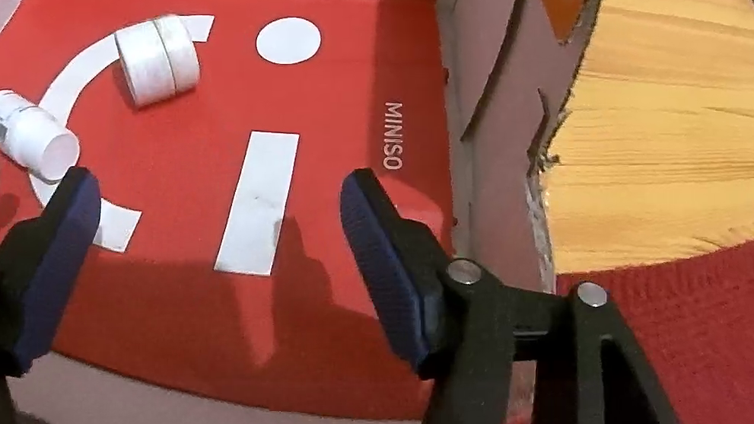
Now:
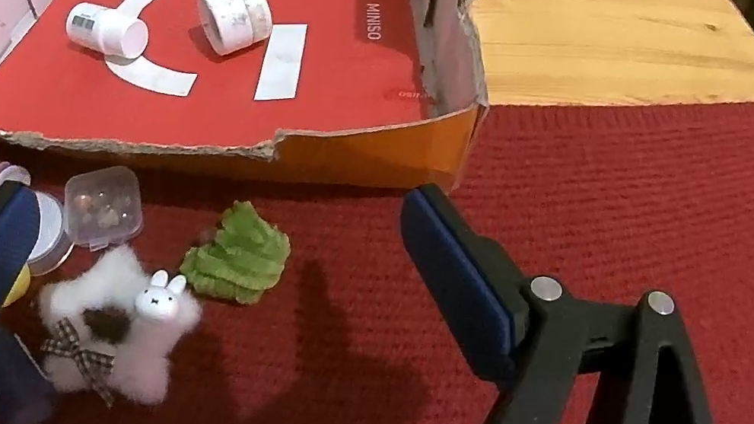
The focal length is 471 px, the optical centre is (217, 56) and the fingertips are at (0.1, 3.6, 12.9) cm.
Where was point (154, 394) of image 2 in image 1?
out of view
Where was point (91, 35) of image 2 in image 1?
[5, 145]
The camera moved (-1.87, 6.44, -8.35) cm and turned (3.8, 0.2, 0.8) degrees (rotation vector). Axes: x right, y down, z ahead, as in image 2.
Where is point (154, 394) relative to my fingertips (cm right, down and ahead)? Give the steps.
Match in image 1: out of view, so can't triangulate
Depth ≈ 13.0 cm
Right of the camera ≈ -2.2 cm
Down from the camera ≈ 11.6 cm
Offset = (right, down, depth) - fingertips = (-2.2, 11.6, 13.0) - (0.1, 3.6, 12.9) = (-2.3, 8.0, 0.1) cm
If I closed now, would that point be between the fingertips? no
